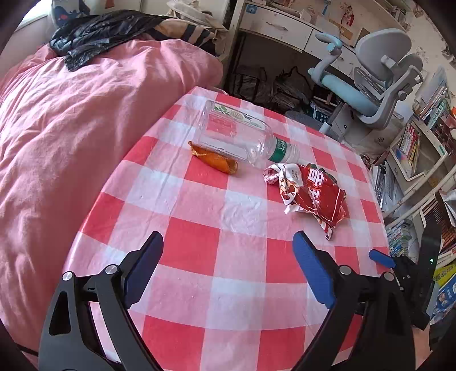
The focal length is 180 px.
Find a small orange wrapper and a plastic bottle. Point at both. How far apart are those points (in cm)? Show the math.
Small orange wrapper: pixel (217, 161), depth ≈ 22.9 cm
Plastic bottle: pixel (228, 131), depth ≈ 22.0 cm
Gap in the image plane ≈ 4.1 cm
Depth gap = 22.9 - 22.0 = 0.9 cm
Total distance = √(gap in the image plane² + depth gap²) = √(4.1² + 0.9²) = 4.2 cm
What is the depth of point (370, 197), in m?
0.30
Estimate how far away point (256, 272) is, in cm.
16.9
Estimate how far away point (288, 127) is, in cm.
36.2
